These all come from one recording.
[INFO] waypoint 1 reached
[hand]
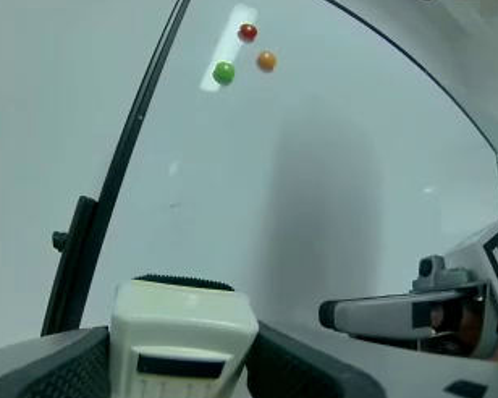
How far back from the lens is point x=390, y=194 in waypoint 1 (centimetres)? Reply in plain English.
43.6 cm.
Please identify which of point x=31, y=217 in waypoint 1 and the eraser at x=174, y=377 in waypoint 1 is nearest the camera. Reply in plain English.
The eraser at x=174, y=377 in waypoint 1 is nearer the lens.
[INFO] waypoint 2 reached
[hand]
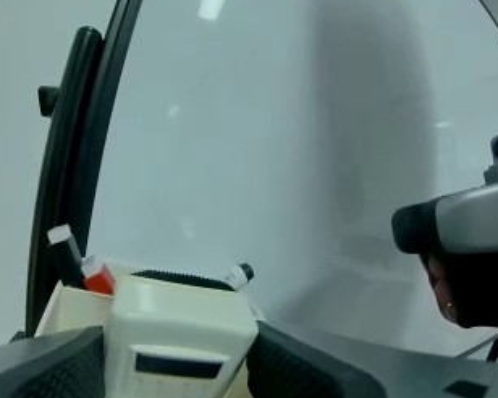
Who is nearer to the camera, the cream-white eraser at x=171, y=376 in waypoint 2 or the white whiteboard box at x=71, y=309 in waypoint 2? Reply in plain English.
Pretty sure it's the cream-white eraser.
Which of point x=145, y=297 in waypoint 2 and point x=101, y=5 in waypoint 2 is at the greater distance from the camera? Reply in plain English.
Farther: point x=101, y=5 in waypoint 2
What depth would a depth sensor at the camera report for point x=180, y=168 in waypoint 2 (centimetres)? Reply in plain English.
Around 17.5 cm.
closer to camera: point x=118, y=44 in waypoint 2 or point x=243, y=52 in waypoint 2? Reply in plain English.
The nearer one is point x=118, y=44 in waypoint 2.
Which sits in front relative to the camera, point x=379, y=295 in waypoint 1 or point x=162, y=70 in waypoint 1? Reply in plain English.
Point x=162, y=70 in waypoint 1, I think.
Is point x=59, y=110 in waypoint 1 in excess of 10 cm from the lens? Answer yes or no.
Yes
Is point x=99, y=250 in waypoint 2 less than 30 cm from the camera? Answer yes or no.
Yes
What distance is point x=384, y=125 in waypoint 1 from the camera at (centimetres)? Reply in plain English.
The camera is 46.2 cm from point x=384, y=125 in waypoint 1.
